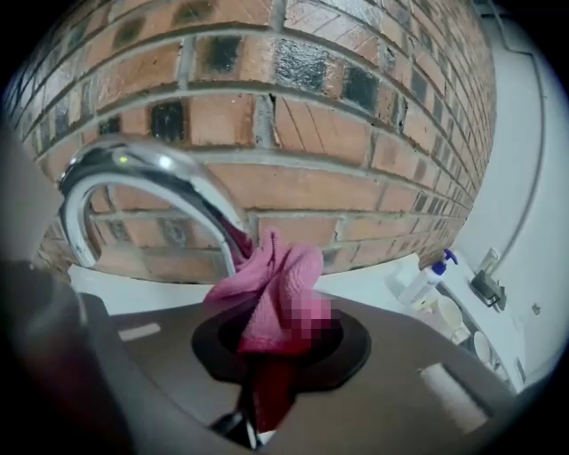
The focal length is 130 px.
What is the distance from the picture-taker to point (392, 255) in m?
0.304

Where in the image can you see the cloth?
[276, 284]

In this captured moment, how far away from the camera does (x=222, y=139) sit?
0.098 metres

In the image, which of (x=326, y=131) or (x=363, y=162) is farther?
(x=363, y=162)

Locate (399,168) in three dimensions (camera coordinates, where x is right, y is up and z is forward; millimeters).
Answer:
(170, 84, 156)

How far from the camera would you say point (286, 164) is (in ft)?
0.410

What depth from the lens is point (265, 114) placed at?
95mm

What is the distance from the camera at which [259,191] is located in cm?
13.4

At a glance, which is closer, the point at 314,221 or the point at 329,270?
the point at 314,221

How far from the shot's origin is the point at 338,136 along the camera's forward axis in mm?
118

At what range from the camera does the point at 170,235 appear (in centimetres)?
13.4

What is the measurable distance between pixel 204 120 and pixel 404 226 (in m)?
0.381

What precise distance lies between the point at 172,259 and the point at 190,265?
0.088 feet

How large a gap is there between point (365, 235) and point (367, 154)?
5.65 inches

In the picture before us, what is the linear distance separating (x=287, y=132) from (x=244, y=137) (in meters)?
0.039

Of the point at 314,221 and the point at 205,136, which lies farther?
the point at 314,221

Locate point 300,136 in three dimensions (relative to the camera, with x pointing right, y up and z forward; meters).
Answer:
(0.013, 0.083, 0.112)

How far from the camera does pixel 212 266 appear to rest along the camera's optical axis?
6.93 inches
